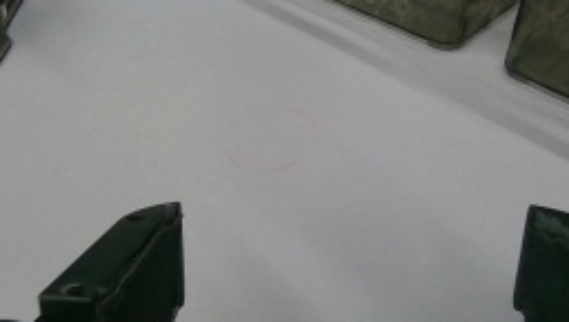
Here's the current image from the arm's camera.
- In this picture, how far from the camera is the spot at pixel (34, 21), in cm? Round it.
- 31 cm
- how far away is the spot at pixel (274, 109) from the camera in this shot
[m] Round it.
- 0.22 m
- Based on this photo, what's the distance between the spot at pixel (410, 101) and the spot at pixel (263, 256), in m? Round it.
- 0.10 m
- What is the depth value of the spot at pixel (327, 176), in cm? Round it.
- 19 cm
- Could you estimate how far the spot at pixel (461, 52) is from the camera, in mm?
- 231 mm
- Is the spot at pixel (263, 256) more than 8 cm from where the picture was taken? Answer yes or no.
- yes
